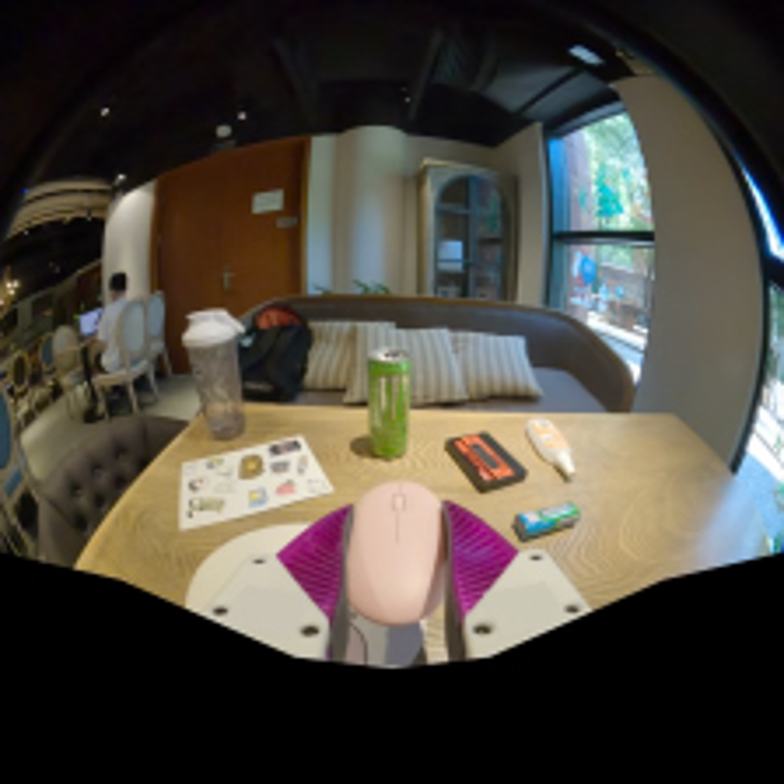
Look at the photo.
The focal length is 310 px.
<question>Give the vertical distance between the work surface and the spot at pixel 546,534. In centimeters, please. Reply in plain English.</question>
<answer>Relative to the work surface, the height of the spot at pixel 546,534 is 0.0 cm.</answer>
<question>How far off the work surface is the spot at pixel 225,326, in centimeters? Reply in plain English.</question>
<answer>The spot at pixel 225,326 is 19.1 cm above the work surface.</answer>
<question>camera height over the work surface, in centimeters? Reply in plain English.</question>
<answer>The camera is 27.0 cm above the work surface.</answer>
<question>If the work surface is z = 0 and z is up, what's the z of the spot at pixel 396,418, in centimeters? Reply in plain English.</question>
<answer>The spot at pixel 396,418 is 6.9 cm above the work surface.</answer>
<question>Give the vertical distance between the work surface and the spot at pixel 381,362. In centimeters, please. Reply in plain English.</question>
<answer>Relative to the work surface, the height of the spot at pixel 381,362 is 14.5 cm.</answer>
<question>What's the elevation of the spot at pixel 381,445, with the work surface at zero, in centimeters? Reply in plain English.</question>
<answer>The spot at pixel 381,445 is 2.3 cm above the work surface.</answer>
